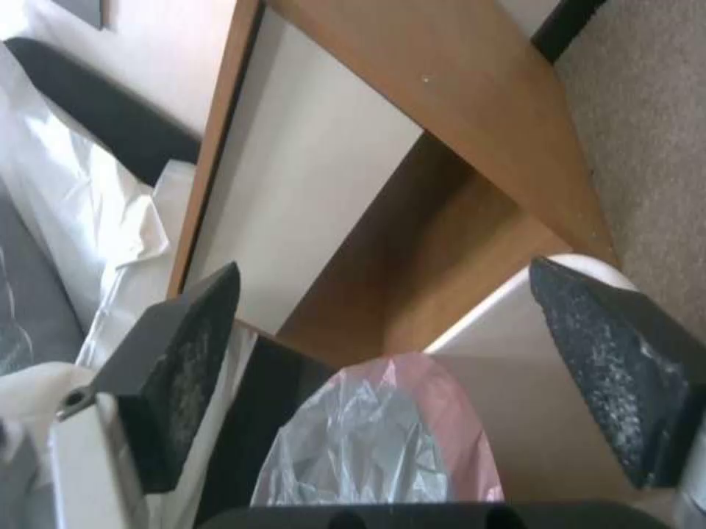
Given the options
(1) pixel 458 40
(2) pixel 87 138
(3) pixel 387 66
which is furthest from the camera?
(2) pixel 87 138

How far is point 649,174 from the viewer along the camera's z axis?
1.346 feet

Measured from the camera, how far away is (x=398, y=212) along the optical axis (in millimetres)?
786

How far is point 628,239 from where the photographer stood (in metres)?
0.41

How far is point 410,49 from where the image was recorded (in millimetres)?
328

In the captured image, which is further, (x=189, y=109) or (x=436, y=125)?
(x=189, y=109)

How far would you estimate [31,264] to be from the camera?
0.60m

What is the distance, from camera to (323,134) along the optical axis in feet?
1.07

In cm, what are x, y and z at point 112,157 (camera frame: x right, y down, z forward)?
(-43.3, -14.4, 63.5)

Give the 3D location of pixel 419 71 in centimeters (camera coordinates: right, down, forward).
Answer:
(5.9, -13.0, 32.0)

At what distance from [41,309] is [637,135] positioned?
0.90m

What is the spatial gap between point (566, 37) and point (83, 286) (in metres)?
0.89

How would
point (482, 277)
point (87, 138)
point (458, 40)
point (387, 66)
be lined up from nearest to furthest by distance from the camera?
point (387, 66)
point (458, 40)
point (482, 277)
point (87, 138)

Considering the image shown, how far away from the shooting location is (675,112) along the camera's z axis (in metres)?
0.40

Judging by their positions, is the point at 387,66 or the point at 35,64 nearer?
the point at 387,66

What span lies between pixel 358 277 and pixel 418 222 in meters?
0.15

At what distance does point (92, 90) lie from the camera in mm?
677

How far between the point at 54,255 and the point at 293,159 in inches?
21.98

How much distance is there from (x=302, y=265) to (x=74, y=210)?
476 mm

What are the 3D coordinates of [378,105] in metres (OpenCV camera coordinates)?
(0.021, -0.102, 0.304)

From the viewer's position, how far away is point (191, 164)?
74.9 cm

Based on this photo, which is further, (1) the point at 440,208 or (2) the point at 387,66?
(1) the point at 440,208

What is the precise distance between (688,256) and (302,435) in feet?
1.32
